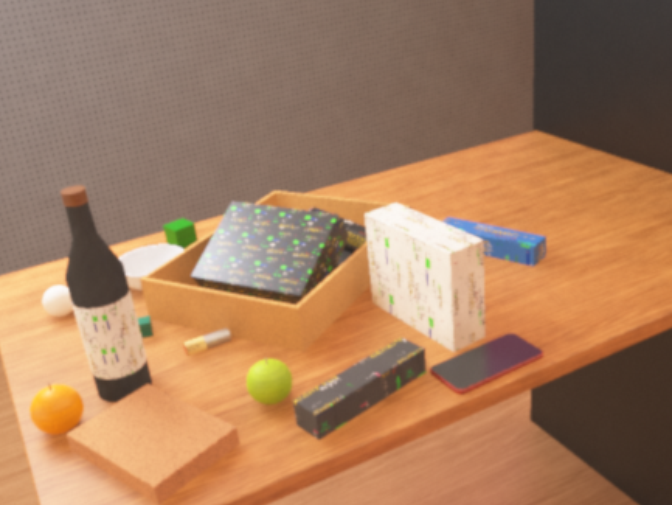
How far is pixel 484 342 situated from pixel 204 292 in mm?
434

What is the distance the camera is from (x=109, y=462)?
94.9cm

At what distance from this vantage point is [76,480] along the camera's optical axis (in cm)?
96.2

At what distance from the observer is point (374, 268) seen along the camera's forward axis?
124.4 centimetres

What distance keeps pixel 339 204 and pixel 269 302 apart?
40.4 centimetres

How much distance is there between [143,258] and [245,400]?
19.37 inches

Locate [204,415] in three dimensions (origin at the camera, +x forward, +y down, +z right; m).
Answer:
(1.008, 0.208, -0.168)

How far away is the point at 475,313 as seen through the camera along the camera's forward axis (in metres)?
1.127

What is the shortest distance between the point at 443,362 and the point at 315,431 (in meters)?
0.220

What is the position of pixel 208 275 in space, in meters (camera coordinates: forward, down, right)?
(1.307, 0.039, -0.209)

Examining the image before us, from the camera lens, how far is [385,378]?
40.67 inches

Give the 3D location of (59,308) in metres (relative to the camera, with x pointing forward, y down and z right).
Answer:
(1.329, 0.094, -0.459)

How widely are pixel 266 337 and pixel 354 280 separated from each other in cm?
18.3

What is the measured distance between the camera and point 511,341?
112.4cm

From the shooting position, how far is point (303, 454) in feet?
3.148

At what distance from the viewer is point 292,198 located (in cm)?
156.8

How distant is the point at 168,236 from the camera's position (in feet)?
5.130
